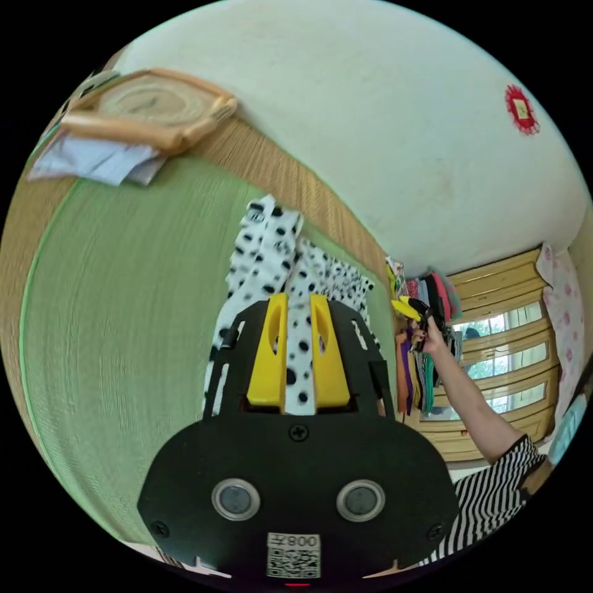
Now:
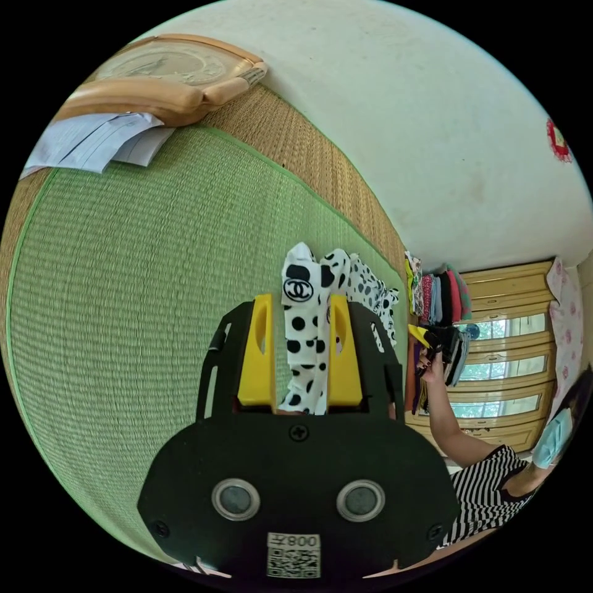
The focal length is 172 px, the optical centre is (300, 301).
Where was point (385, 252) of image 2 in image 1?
[358, 255]
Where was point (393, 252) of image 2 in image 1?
[369, 256]
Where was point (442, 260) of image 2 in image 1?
[426, 264]
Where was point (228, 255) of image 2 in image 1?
[201, 243]
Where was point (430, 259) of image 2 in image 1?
[414, 264]
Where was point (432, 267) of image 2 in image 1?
[418, 273]
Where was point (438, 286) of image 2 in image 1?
[424, 289]
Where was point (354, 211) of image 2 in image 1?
[321, 218]
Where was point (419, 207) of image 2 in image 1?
[391, 212]
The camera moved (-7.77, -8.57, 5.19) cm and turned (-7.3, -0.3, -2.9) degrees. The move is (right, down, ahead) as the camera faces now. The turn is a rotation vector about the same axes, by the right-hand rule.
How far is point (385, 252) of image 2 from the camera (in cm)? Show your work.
In image 1: (358, 255)
Lens distortion: too large to triangulate
Depth by eye ≈ 66.5 cm
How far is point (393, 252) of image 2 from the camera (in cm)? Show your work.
In image 1: (369, 256)
Lens distortion: too large to triangulate
Depth by eye ≈ 77.8 cm
